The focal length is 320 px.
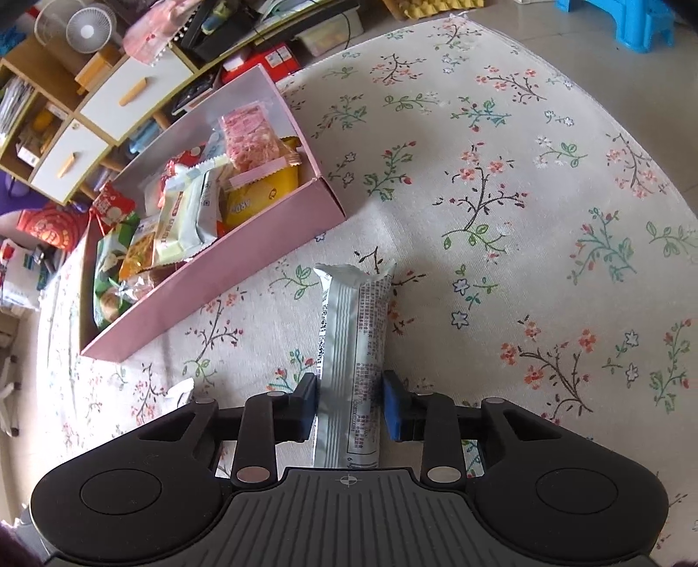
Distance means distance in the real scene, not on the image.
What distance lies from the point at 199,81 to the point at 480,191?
3.371ft

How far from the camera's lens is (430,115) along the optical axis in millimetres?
205

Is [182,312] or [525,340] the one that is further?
[182,312]

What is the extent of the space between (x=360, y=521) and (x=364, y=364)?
0.083m

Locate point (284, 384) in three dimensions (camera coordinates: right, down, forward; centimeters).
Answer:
(-3.8, 4.8, 18.3)

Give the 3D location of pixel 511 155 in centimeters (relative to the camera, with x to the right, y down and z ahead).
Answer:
(10.2, -9.2, 17.4)

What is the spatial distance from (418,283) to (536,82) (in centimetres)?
19.5

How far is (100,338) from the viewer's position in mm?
197

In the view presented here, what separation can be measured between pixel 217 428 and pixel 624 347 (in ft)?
0.600

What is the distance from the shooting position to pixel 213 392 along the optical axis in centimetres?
19.8

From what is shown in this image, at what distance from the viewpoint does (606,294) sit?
0.132 meters

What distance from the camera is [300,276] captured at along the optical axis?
0.657 ft

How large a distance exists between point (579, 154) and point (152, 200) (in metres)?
0.344

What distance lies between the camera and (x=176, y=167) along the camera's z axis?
0.235 meters

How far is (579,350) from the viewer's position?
0.132 meters

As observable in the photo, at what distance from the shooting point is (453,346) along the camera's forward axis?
156mm

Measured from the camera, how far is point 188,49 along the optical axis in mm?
634

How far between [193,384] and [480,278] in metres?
0.194

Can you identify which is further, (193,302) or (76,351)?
(76,351)

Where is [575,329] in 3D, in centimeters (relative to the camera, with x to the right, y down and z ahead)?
(11.4, 1.4, 13.5)

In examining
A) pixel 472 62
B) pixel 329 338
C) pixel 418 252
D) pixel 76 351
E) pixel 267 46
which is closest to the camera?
pixel 329 338

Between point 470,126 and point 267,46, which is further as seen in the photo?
point 267,46

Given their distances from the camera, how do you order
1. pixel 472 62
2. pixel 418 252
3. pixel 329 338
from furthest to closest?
pixel 472 62, pixel 418 252, pixel 329 338
